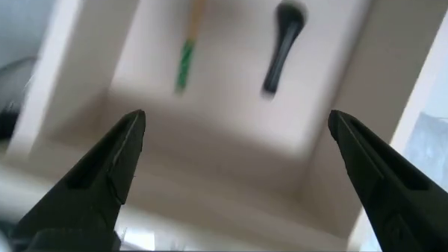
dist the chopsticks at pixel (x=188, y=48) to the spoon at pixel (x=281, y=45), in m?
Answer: About 0.143 m, straight-line.
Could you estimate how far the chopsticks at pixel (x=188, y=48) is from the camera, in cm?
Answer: Maybe 37.2 cm.
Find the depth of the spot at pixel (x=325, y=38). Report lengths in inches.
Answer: The depth is 14.7 in.
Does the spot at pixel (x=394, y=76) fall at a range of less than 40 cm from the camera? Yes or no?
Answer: yes
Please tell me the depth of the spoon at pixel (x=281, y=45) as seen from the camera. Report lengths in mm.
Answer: 367 mm, roughly.
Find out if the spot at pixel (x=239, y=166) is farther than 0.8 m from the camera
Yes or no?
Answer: no
